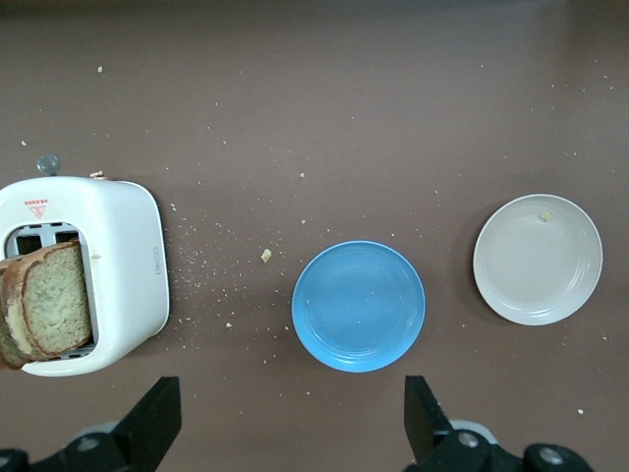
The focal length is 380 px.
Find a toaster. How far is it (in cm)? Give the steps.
Position in the image: (112, 215)
Edge pixels: (72, 177), (97, 370)
Size in the image = sqrt((97 - 72)**2 + (370 - 177)**2) = 195 px
Real size ~ 21.5 cm
Depth = focal length * real size / size in the image = 380 * 21.5 / 195 = 41.9 cm
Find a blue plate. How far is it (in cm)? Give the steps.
Position in the image: (359, 300)
Edge pixels: (311, 353), (405, 259)
Size in the image = sqrt((405 - 311)**2 + (353 - 259)**2) = 133 px
Real size ~ 19.8 cm
Depth = focal length * real size / size in the image = 380 * 19.8 / 133 = 56.6 cm
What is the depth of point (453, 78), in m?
0.562
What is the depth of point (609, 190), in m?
0.580
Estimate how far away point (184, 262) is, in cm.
57.1
